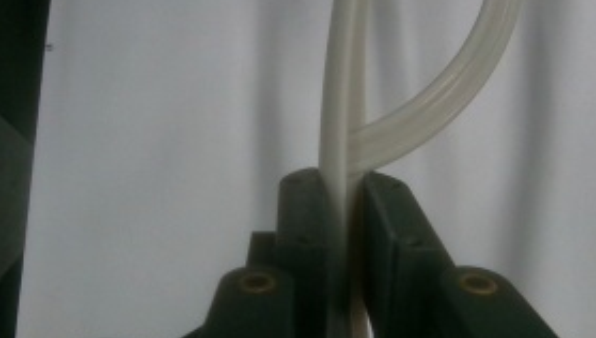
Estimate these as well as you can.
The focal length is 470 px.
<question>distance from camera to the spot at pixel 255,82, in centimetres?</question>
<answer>18.2</answer>
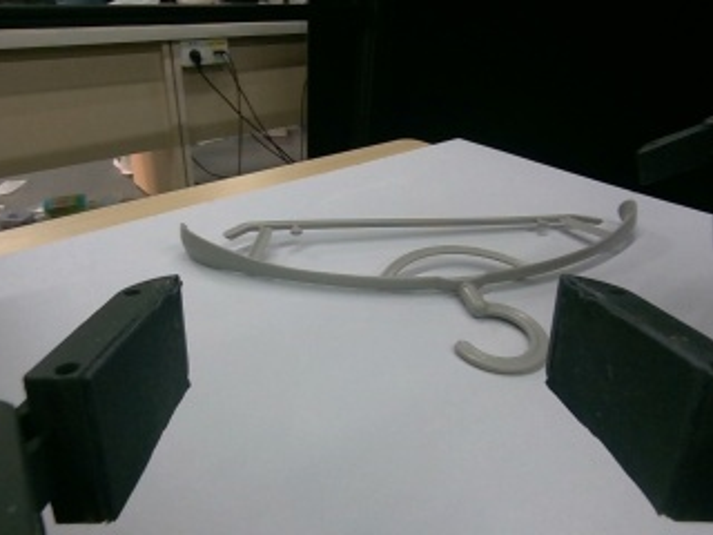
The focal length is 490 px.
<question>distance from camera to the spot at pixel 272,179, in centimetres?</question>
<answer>59.2</answer>
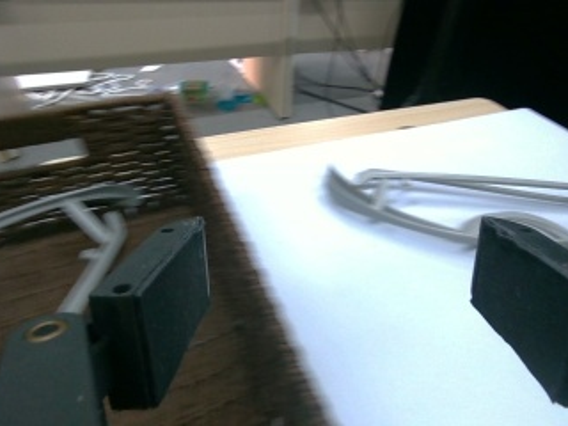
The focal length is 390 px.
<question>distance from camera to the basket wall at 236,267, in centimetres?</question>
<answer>23.7</answer>
